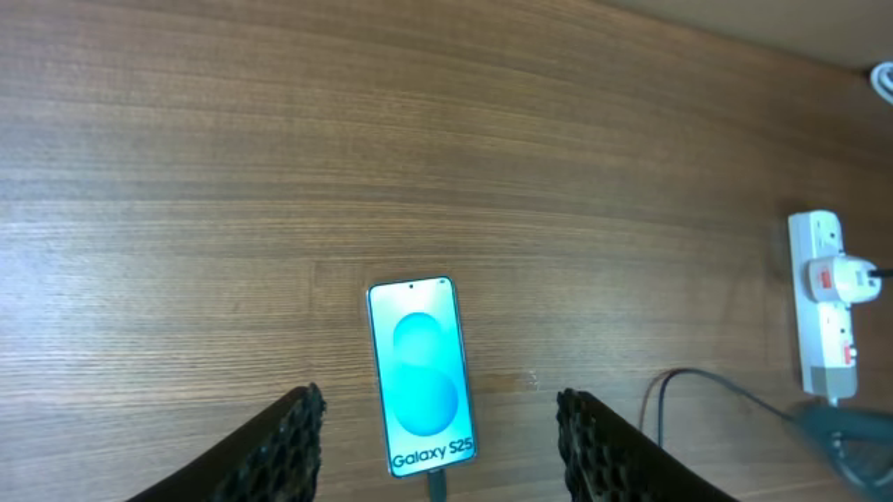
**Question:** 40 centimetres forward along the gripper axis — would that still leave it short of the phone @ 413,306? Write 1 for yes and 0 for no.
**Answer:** 0

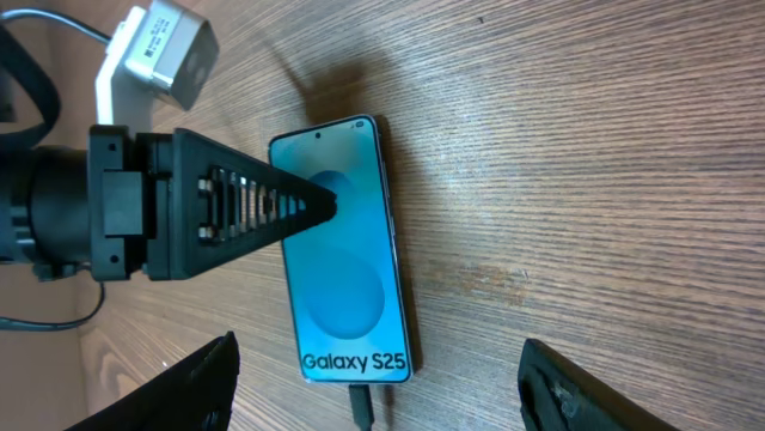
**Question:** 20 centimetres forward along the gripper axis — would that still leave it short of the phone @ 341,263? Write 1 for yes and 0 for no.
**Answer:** 0

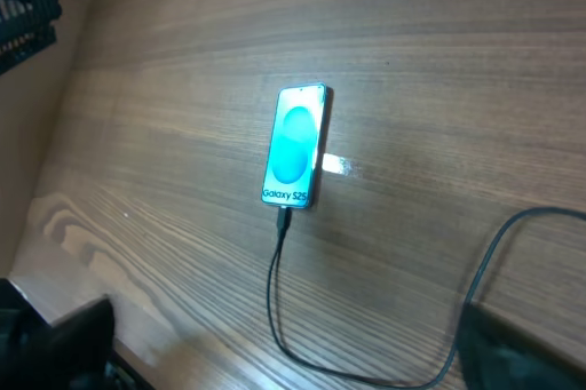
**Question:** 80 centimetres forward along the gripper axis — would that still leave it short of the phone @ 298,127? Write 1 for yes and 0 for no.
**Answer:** 0

